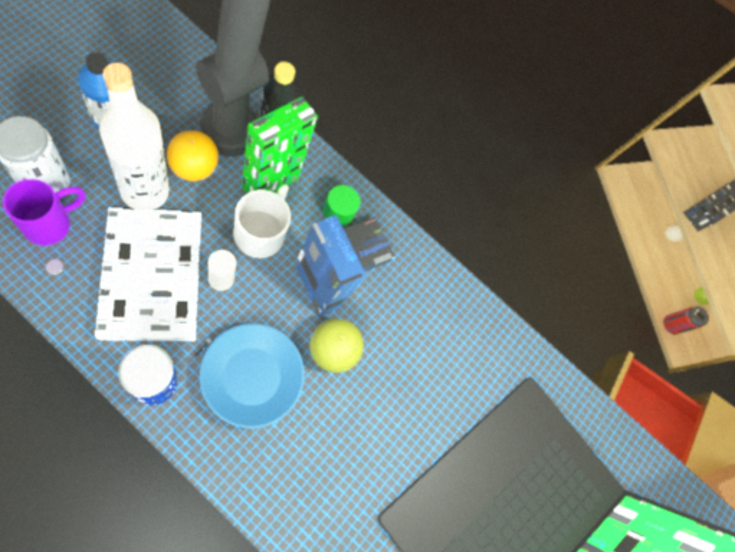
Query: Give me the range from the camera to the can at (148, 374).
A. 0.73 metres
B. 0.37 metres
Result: A
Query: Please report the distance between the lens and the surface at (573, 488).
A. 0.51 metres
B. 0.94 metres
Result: B
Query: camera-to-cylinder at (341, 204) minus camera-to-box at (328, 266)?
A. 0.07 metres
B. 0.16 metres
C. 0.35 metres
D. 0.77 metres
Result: B
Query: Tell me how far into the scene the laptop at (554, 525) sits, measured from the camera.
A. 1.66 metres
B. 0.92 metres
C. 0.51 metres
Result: B
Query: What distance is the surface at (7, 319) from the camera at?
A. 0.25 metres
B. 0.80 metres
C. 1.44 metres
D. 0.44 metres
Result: C
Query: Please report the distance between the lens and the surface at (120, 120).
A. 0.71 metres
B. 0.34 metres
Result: A
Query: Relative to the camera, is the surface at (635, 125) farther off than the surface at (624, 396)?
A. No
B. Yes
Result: B
